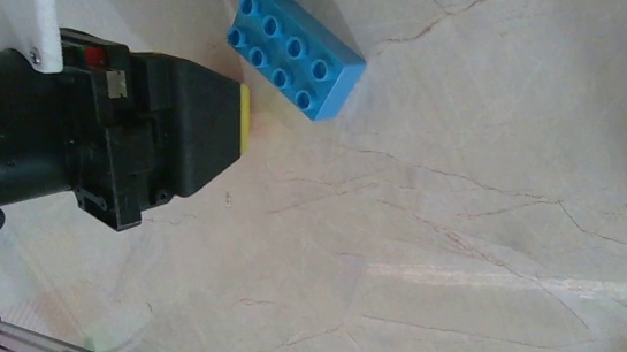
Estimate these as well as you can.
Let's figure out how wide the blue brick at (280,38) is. approx. 1.4 inches
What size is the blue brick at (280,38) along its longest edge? approx. 2.5 inches
